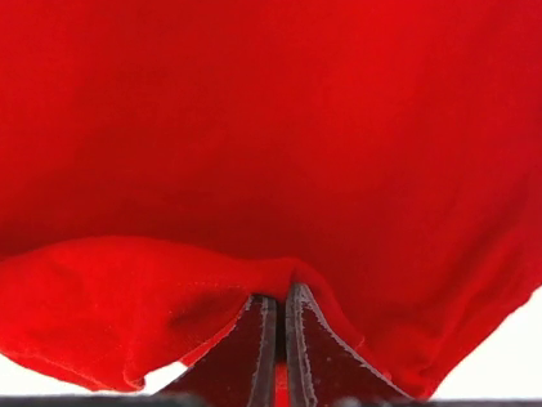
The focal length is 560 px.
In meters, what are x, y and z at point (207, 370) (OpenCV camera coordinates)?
(-0.010, 0.026, 0.087)

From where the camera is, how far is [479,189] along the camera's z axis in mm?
254

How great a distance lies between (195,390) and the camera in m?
0.078

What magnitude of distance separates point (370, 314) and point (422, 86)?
10.6cm

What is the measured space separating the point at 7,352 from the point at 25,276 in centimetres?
3.8

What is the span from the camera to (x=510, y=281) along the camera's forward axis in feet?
0.852

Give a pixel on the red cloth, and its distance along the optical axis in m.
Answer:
(170,115), 0.248 m

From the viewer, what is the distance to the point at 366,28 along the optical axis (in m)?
0.247

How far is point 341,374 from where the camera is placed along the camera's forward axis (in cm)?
8.4

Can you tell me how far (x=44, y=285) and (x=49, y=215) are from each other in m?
0.031

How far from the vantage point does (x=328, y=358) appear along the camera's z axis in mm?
91

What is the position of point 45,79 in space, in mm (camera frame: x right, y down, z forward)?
(-96, -53, 243)

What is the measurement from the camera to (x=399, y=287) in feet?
0.838

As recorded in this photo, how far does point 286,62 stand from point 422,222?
0.311 feet

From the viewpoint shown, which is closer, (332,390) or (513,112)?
(332,390)

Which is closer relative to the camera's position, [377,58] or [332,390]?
[332,390]

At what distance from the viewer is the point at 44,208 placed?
247mm
